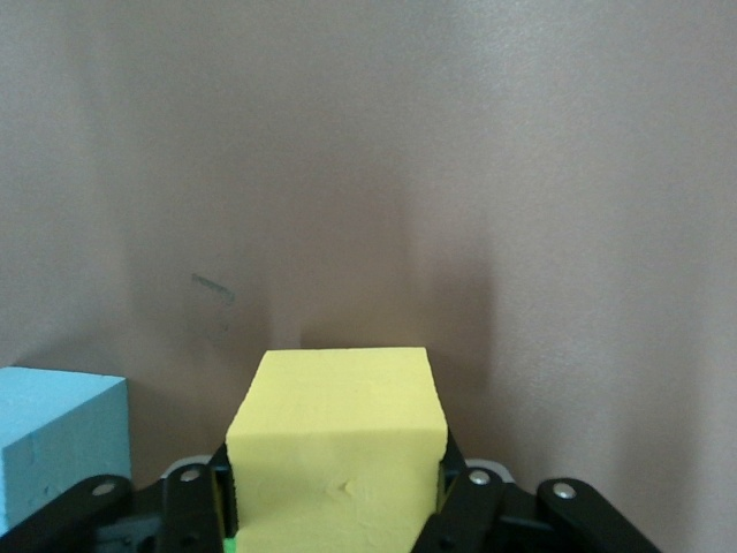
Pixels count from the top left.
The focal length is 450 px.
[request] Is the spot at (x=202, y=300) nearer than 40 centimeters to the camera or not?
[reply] Yep.
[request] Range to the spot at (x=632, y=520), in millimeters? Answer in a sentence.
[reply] From the viewpoint of this photo, the spot at (x=632, y=520) is 175 millimeters away.
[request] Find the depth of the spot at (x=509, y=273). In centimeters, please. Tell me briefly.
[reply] The spot at (x=509, y=273) is at a depth of 16.7 centimeters.
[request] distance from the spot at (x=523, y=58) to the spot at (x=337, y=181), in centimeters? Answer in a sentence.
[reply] The direct distance between the spot at (x=523, y=58) and the spot at (x=337, y=181) works out to 7.8 centimeters.
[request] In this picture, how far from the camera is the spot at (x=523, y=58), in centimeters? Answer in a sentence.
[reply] Along the camera's viewing axis, the spot at (x=523, y=58) is 15.4 centimeters out.
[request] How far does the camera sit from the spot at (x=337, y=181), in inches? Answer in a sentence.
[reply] Relative to the camera, the spot at (x=337, y=181) sits at a depth of 6.7 inches.
